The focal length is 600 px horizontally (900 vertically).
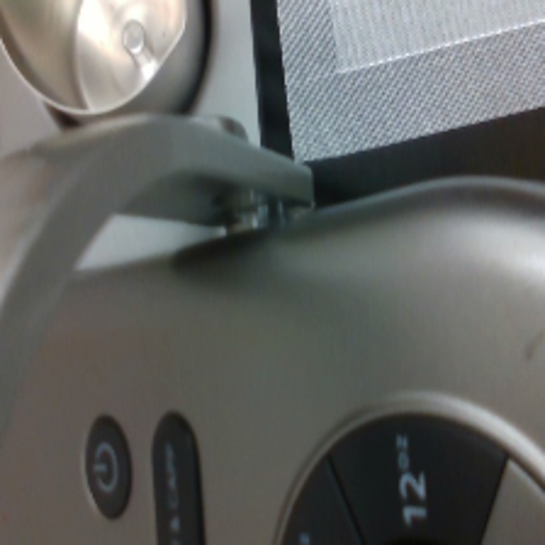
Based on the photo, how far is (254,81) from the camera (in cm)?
32.0

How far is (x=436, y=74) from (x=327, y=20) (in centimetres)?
8.7

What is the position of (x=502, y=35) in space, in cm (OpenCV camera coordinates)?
(16.6, -11.9, 45.3)

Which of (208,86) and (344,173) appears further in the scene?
(344,173)

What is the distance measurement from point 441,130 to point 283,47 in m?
0.126

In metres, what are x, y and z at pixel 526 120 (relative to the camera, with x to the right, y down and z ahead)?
(0.183, -0.076, 0.450)

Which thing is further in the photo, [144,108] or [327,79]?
[327,79]

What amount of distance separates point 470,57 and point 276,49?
0.480ft

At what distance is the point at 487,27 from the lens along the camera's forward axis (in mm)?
453

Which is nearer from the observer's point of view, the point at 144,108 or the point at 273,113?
the point at 144,108

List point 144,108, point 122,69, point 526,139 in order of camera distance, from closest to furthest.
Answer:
point 144,108
point 122,69
point 526,139

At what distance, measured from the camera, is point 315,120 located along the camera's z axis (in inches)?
17.81

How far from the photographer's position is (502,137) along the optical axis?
1.477ft

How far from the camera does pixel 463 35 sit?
1.487ft

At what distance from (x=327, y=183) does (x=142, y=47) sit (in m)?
0.154

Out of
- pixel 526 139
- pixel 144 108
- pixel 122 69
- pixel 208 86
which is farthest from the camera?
pixel 526 139

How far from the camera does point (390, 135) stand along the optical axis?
45.2cm

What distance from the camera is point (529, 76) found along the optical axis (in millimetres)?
451

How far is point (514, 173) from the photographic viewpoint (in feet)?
1.474

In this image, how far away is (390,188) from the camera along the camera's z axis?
45.0cm

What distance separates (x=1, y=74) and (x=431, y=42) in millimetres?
297

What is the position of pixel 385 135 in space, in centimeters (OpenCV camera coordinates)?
(7.9, -7.0, 45.2)

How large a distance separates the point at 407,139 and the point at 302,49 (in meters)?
0.091
